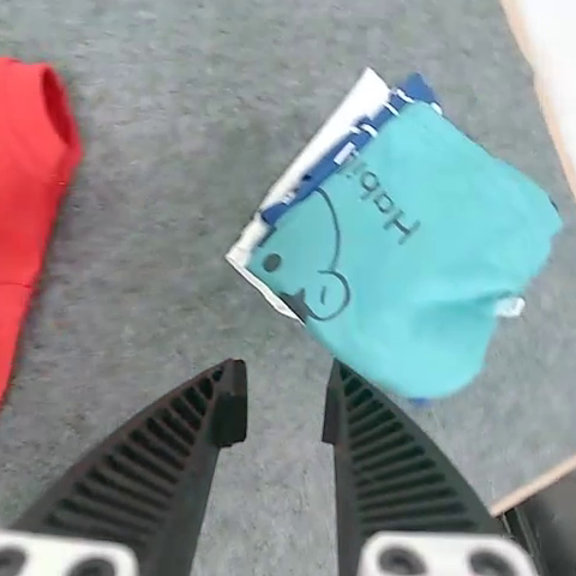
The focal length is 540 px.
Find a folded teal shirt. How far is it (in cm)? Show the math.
Location: (430, 288)
Opposite edges: (299, 154), (504, 317)
Apparent size = √((504 - 299)² + (317 - 154)²) = 262 px
Physical size ≈ 16.7 cm
Distance = focal length · physical size / apparent size = 540 · 16.7 / 262 = 34.4 cm
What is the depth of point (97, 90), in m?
0.322
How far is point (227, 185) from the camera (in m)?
0.341
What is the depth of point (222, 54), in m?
0.354
